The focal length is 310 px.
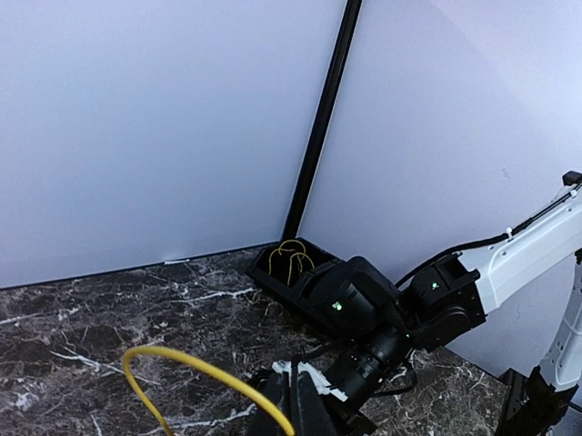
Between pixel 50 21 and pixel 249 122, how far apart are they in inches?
18.74

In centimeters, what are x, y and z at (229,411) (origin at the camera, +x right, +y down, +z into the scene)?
(-7.1, 25.1, 35.2)

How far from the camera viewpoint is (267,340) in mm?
508

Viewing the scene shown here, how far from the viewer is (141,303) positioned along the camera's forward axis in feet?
1.630

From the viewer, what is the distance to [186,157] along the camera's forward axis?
2.018ft

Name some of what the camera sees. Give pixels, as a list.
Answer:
- yellow cable [185, 358]

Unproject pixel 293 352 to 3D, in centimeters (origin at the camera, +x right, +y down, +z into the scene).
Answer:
(1.6, 22.4, 49.3)

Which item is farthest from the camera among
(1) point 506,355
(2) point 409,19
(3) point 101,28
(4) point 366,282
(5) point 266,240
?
(5) point 266,240

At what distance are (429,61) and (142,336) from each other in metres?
0.822

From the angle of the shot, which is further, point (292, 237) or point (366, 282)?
point (292, 237)

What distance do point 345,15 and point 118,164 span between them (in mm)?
707

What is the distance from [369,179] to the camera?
2.551ft

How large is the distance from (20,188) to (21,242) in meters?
0.101

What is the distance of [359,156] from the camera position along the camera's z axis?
790 mm

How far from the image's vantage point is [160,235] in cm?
64.4

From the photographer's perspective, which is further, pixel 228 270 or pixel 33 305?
pixel 228 270

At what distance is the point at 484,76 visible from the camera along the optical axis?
541 mm

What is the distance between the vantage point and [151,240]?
63.1cm
